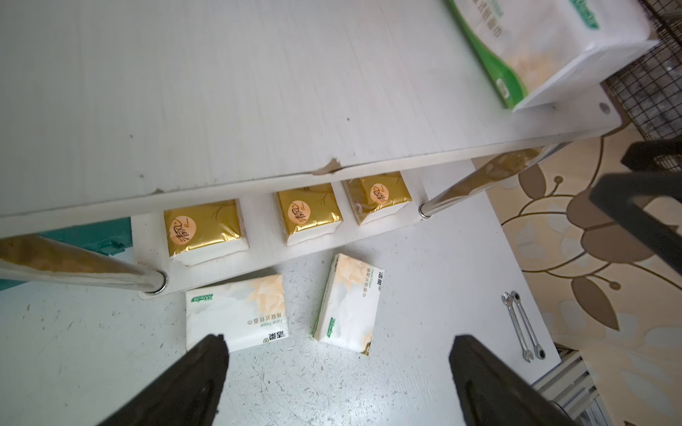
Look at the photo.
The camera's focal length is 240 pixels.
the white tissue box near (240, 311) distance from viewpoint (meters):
0.34
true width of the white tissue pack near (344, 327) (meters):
0.09
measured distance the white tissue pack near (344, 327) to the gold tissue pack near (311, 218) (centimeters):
18
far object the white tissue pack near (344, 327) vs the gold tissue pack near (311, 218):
white tissue pack
